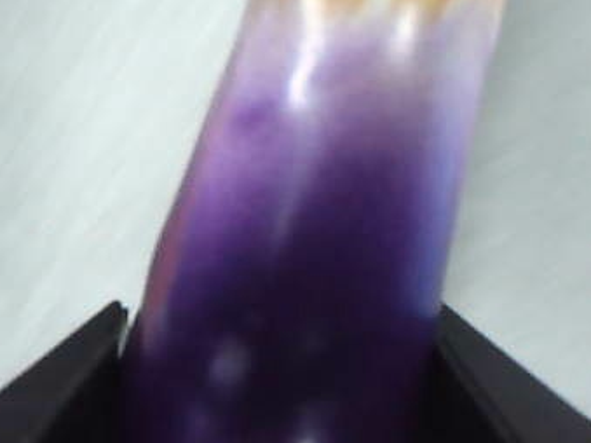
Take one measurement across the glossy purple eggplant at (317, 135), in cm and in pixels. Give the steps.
Actual size ≈ 3.3 cm
Opposite edges: (207, 116), (462, 160)
Size in the image = sqrt((462 - 207)^2 + (160 - 116)^2) = 259 px
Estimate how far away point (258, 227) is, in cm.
8.7
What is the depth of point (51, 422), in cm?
8.4
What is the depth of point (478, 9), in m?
0.097
